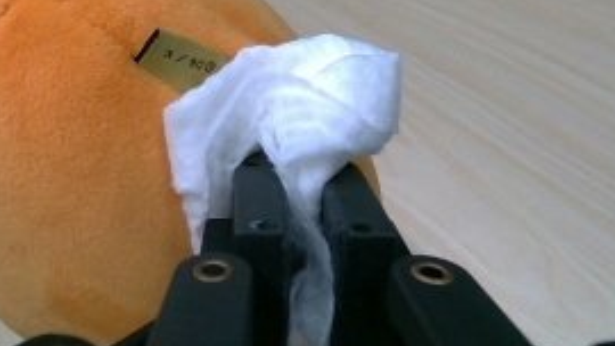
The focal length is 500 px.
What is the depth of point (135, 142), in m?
0.101
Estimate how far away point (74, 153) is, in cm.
12.0
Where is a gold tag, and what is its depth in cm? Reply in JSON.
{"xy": [181, 60], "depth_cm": 10.8}
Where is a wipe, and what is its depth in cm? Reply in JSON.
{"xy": [297, 110], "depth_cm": 9.2}
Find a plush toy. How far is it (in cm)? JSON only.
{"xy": [46, 144], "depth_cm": 11.9}
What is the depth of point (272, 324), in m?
0.075
